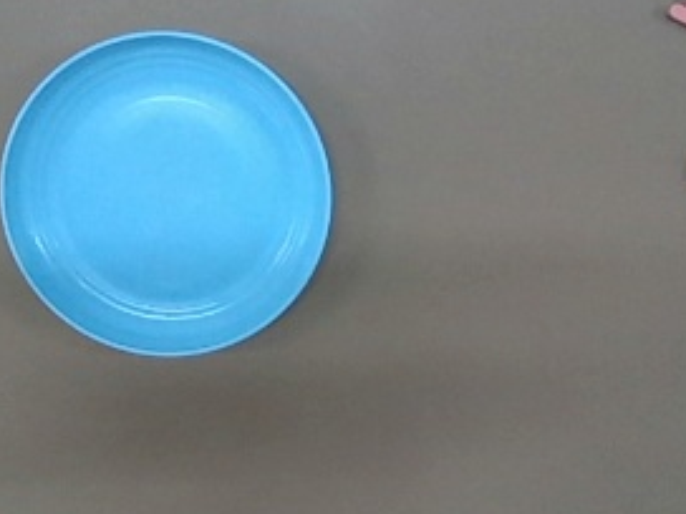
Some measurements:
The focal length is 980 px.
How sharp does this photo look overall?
It looks a little soft and grainy, though the main shapes are still clear.

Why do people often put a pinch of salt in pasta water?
To season the pasta

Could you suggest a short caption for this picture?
Empty dish on a plain surface

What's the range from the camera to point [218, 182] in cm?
60

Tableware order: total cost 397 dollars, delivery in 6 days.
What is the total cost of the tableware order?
397 dollars

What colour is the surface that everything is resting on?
Greyish brown

